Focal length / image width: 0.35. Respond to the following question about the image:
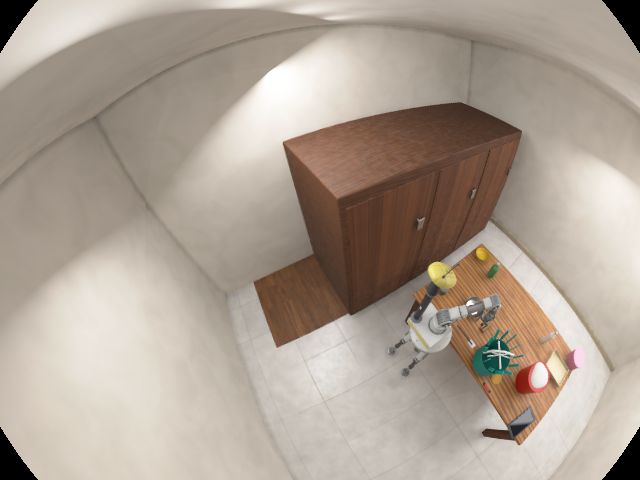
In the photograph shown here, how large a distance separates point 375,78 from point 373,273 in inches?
81.14

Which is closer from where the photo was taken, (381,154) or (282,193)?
(381,154)

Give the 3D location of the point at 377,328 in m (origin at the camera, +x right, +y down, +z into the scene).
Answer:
(0.695, 1.070, 2.495)

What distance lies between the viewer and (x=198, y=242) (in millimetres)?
2335

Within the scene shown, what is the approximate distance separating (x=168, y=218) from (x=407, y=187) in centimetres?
226.7

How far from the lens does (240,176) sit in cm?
207.7

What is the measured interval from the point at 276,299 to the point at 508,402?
2.992 metres

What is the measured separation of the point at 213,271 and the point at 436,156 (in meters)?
2.832

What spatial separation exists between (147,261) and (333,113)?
2.224 m

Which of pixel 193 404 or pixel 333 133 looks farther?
pixel 333 133

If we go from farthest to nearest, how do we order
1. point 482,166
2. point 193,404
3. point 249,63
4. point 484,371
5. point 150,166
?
1. point 482,166
2. point 150,166
3. point 249,63
4. point 484,371
5. point 193,404

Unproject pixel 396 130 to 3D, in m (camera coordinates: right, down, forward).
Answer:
(0.711, -1.018, 1.821)

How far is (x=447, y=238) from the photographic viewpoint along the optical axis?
8.063 feet

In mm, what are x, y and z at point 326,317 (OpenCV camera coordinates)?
(82, 974, 2691)

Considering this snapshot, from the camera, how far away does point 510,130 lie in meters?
1.761

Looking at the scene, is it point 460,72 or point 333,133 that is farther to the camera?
point 460,72

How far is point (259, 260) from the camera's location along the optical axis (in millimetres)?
2976

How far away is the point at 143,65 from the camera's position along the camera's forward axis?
23.95 inches

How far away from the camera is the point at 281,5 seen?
0.531 metres

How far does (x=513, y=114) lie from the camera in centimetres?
193.9

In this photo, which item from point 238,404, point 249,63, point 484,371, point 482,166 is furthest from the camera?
point 482,166

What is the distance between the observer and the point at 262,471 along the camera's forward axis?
45.21 inches

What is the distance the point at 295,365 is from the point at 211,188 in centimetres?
217.3
